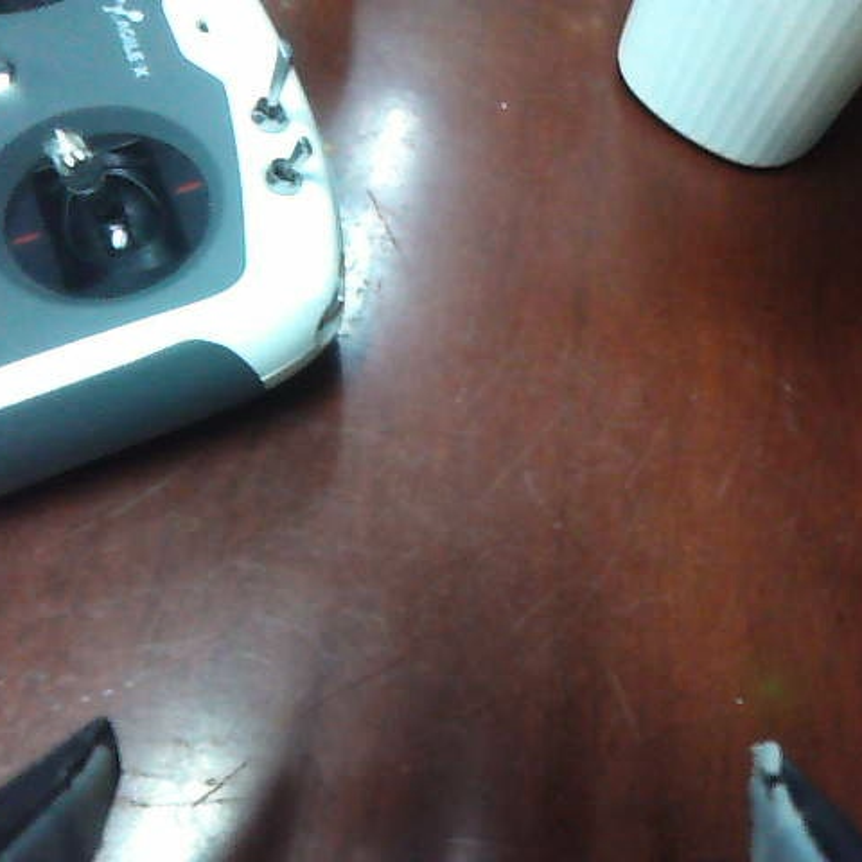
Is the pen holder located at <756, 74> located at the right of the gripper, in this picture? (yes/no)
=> Yes.
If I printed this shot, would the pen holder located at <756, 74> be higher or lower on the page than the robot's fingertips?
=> The pen holder located at <756, 74> is higher in the shot.
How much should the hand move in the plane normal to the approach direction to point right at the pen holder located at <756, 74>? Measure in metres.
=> Move the gripper 0.088 m right and 0.052 m up.
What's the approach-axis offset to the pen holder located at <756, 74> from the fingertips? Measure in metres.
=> Around 0.230 m forward.
